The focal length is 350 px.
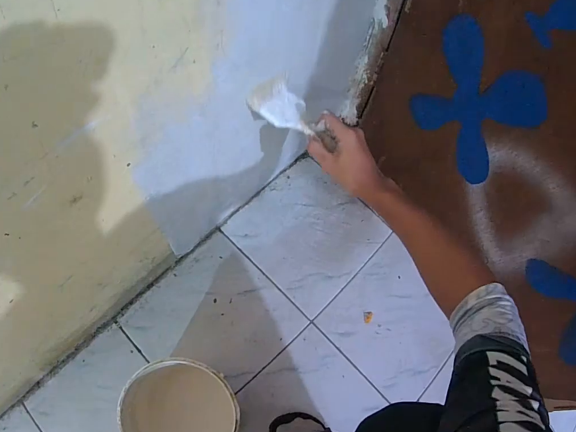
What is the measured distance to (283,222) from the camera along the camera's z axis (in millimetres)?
789

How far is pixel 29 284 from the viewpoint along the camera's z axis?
355 millimetres

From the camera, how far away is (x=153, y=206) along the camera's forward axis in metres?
0.50

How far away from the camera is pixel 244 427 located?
0.60m

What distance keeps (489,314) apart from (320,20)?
1.540 ft

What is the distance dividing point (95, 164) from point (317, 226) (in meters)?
0.54

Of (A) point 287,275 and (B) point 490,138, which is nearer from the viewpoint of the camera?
(B) point 490,138

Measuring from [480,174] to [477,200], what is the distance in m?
0.06

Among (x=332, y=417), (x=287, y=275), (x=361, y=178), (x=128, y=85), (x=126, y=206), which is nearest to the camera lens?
(x=128, y=85)

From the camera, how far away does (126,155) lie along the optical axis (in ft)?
1.21

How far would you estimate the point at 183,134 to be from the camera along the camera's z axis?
0.44 metres

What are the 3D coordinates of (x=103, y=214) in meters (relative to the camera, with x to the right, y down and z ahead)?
(-0.230, -0.006, 0.398)

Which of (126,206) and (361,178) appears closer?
(126,206)

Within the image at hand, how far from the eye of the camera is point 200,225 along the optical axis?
69.6cm

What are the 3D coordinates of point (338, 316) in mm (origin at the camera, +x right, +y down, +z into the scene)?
(111, 205, 707)

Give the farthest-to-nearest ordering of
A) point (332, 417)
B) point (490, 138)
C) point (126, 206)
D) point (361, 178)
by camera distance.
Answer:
point (332, 417) > point (490, 138) > point (361, 178) > point (126, 206)

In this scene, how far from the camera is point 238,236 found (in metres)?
0.76

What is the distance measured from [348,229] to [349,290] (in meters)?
0.15

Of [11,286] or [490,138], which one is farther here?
[490,138]

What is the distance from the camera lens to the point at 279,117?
1.686ft

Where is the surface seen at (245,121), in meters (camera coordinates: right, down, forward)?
(-0.062, -0.153, 0.547)

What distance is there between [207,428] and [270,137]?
56.7 centimetres

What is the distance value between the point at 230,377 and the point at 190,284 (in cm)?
21.1
